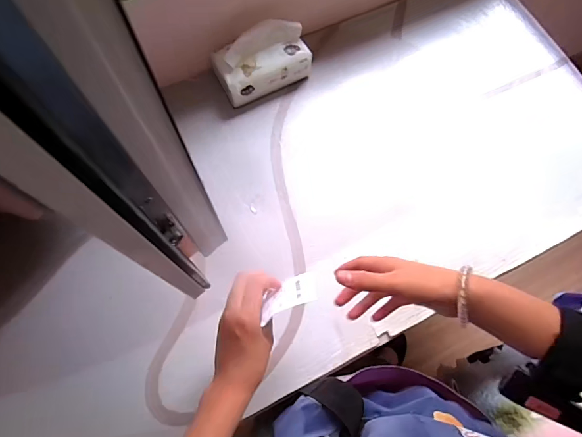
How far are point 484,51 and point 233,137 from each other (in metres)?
0.52

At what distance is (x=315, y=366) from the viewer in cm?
54.2

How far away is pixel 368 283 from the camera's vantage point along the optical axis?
0.38m

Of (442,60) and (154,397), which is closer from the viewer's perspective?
(154,397)

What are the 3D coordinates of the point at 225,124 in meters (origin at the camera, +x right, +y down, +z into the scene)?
(-0.114, -0.166, 0.670)

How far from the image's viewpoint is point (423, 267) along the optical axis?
1.205 feet

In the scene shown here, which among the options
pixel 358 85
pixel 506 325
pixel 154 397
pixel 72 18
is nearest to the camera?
pixel 72 18

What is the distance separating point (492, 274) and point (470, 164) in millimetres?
207

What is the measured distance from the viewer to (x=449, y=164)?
2.276 feet

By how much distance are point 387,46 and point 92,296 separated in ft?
2.52

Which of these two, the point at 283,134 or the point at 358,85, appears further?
the point at 358,85

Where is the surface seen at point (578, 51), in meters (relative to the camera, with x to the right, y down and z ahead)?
(1.662, -0.964, 2.207)

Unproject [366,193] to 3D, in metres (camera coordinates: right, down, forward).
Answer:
(0.133, -0.044, 0.671)

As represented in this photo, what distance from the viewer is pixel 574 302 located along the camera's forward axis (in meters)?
1.16

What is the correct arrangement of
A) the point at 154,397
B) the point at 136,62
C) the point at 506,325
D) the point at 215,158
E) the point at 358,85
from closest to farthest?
the point at 136,62, the point at 506,325, the point at 154,397, the point at 215,158, the point at 358,85

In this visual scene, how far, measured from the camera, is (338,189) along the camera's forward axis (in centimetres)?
66.5

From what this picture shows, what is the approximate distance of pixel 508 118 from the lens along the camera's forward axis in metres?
0.73

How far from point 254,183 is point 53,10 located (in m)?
0.53

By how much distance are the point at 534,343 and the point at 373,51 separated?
602 millimetres

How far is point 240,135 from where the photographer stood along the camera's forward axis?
66.2 cm

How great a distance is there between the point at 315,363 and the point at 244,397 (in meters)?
0.17

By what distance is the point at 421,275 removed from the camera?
14.16 inches

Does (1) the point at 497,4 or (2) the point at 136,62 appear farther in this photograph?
(1) the point at 497,4
